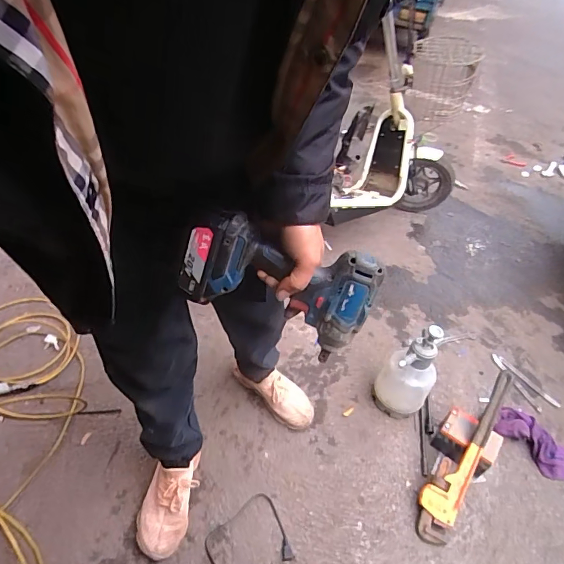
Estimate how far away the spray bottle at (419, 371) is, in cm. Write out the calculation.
Edge pixels: (442, 328), (381, 410)
Real size ≈ 29.5 cm
Size in the image = √((442 − 381)² + (410 − 328)²) = 102 px
Focal length ≈ 430 px
Distance = focal length × real size / size in the image = 430 × 29.5 / 102 = 124.4 cm
